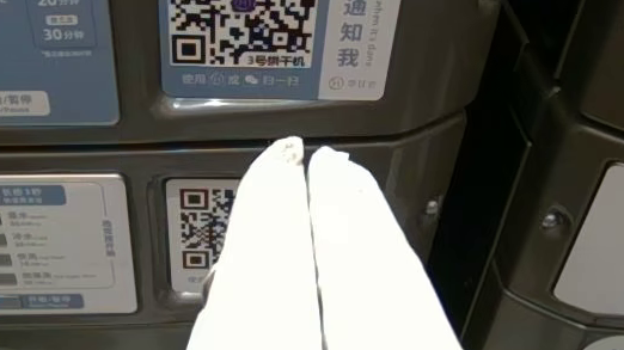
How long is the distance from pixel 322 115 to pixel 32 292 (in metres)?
0.186

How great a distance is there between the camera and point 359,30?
338 mm

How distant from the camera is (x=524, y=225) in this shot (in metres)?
0.463

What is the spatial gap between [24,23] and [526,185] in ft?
0.927

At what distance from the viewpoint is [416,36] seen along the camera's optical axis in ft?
1.137

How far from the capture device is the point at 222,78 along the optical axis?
34.5 cm

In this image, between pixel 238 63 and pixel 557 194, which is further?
pixel 557 194

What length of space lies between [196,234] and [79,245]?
0.200 ft

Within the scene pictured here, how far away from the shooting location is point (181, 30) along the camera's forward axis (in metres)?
0.327

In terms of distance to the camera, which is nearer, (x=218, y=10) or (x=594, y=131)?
(x=218, y=10)

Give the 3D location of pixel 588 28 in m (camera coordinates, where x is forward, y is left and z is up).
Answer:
(0.385, -0.128, 0.068)

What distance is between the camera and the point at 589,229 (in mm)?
435

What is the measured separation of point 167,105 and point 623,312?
29.0 cm

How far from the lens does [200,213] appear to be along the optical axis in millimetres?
400

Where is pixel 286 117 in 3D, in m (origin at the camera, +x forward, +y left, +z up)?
(0.363, 0.012, 0.026)

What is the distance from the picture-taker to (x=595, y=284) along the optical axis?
455 millimetres

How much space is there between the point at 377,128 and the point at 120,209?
0.131 meters

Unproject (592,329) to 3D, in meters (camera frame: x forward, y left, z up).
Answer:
(0.476, -0.164, -0.091)

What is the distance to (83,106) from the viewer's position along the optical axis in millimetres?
338

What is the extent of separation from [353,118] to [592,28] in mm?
119
